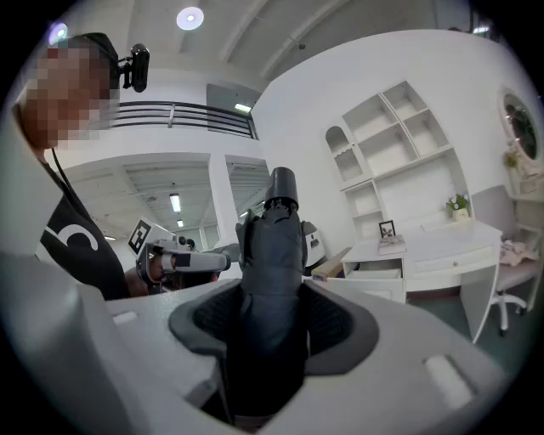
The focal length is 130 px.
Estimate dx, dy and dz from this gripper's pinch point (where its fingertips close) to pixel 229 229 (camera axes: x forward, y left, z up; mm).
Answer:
(1450, 539, -113)

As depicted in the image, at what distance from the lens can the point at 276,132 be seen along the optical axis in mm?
1958

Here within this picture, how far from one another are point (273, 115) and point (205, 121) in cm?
131.8

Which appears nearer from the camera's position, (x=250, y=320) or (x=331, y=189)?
(x=250, y=320)

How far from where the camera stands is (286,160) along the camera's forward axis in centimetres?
189.0

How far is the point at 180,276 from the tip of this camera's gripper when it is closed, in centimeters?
16.8

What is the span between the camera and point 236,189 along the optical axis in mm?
3779

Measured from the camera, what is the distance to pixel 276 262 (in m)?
0.096

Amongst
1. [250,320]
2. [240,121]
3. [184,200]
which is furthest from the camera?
[184,200]

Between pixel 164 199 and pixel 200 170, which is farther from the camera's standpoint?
pixel 164 199

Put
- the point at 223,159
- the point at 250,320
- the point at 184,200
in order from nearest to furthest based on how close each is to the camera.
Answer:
the point at 250,320
the point at 223,159
the point at 184,200

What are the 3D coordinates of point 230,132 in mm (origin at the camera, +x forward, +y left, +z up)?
(2228, 833, 1669)

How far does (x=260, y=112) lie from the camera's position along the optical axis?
2.206 m

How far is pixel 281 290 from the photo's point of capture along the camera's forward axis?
89 millimetres

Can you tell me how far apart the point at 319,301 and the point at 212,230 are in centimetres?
547.1

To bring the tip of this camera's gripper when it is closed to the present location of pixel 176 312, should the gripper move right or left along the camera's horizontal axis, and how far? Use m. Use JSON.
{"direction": "left", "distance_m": 0.044}

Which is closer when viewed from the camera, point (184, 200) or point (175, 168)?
point (175, 168)

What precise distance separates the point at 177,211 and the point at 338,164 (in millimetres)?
3782

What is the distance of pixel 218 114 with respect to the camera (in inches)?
86.05

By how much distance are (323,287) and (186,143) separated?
84.99 inches

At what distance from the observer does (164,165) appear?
5.679 feet

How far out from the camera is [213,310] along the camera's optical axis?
0.229 ft

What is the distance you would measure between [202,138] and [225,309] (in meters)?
2.231

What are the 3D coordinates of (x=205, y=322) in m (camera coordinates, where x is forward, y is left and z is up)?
(0.059, 0.041, -0.064)

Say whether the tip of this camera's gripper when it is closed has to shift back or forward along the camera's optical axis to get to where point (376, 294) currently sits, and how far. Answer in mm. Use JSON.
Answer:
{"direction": "forward", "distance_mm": 346}

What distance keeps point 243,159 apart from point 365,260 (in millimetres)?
2167

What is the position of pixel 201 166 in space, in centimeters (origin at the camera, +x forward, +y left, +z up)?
(213.2, 134.0, 94.7)
